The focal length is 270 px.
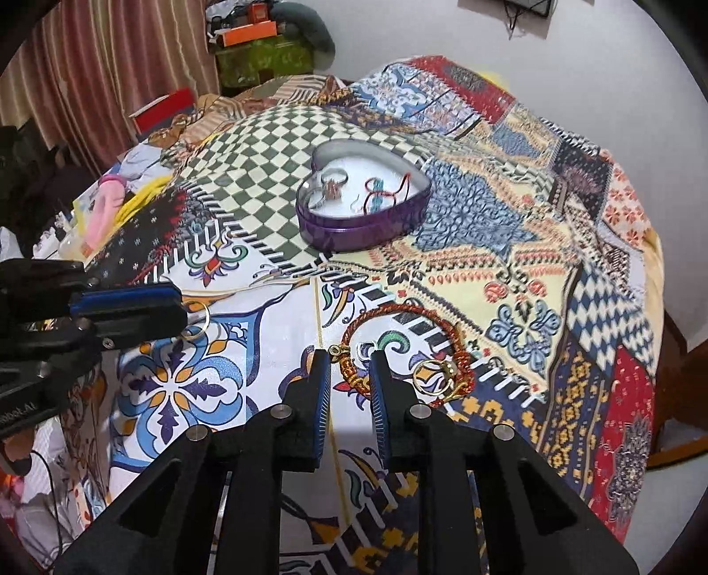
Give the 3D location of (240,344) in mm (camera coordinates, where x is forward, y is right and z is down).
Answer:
(121, -49, 24)

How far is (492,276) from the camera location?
15.1 centimetres

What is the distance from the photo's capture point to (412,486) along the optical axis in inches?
3.52

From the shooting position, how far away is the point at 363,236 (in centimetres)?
18.2

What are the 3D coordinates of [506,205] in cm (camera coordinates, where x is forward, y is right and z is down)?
(22.1, 15.6, -8.4)

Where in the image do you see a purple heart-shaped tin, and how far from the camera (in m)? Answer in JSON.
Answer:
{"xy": [354, 230], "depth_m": 0.176}

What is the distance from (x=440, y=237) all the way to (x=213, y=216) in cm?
17.9

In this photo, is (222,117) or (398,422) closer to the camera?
(398,422)

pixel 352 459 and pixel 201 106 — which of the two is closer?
pixel 352 459

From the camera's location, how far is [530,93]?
0.76 metres

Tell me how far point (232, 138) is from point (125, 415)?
29.6cm

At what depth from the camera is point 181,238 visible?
179mm

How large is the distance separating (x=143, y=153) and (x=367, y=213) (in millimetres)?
808

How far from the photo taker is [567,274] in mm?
160

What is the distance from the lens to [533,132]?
423mm

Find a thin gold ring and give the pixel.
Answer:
(197, 320)

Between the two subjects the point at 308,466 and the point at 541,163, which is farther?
the point at 541,163

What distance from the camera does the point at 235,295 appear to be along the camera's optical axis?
0.15 metres

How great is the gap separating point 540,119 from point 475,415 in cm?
68.0
